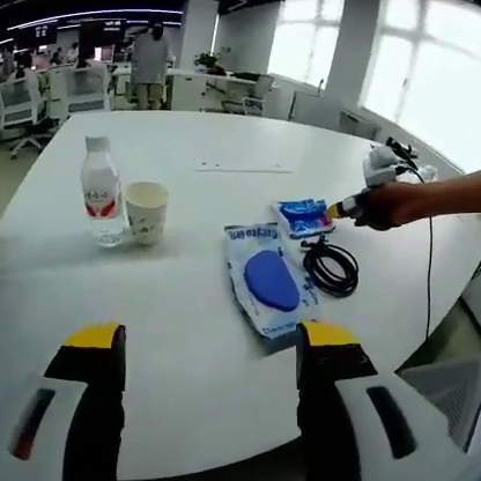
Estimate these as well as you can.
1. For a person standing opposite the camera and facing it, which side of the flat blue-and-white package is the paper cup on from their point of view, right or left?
right
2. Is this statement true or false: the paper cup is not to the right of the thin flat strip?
true
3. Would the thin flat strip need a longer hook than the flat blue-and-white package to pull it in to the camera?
yes
